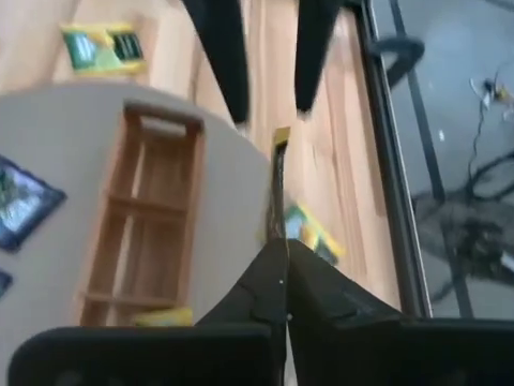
> If this photo were rotated 90 degrees clockwise, would the wooden tray seen at 136,279 end up nearer the bottom or top?
top
> In a list sorted by increasing x-coordinate, would an object exactly at the image centre come after or before the wooden tray seen at 136,279?
after
> If this photo were flipped top to bottom, which half would the yellow-green tea packet seen at 105,49 appear in, left or right?
left
